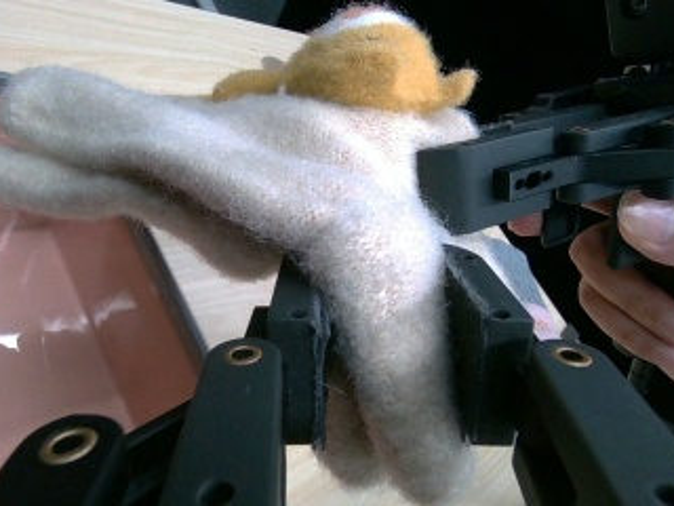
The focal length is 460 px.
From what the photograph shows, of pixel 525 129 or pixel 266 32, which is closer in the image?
pixel 525 129

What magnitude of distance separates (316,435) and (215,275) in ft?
0.857

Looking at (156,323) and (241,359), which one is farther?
(156,323)

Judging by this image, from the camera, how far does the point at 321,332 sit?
0.078m

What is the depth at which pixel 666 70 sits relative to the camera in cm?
16.3

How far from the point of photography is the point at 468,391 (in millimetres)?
80

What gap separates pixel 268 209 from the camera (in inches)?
3.56

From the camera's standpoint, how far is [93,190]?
107mm

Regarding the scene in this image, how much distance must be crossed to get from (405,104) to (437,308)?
0.223 ft

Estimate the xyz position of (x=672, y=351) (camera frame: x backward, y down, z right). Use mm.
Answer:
(-181, 39, 134)

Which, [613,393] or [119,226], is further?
[119,226]

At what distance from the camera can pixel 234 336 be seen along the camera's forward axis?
309mm

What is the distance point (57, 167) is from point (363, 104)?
80mm

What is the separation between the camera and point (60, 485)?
0.047m

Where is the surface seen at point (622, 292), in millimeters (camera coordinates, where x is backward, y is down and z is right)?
(-180, 15, 114)

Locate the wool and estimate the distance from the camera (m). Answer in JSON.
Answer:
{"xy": [314, 190], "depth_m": 0.090}

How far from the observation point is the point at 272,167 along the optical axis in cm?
9.3

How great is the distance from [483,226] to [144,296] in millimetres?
160
